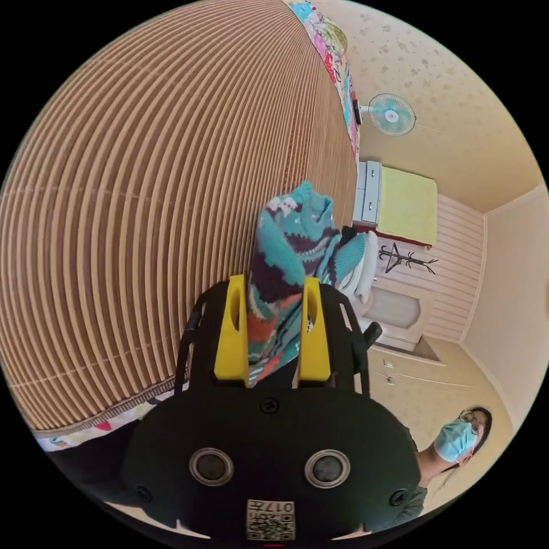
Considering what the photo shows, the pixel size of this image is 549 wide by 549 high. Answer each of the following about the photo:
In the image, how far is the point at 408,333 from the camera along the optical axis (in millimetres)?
2472

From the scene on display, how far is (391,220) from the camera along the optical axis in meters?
2.11

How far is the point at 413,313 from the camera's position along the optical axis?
2.41 metres

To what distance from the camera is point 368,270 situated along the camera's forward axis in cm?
95.4

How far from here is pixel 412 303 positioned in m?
2.42

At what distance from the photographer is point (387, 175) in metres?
1.96

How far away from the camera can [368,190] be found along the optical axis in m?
2.07
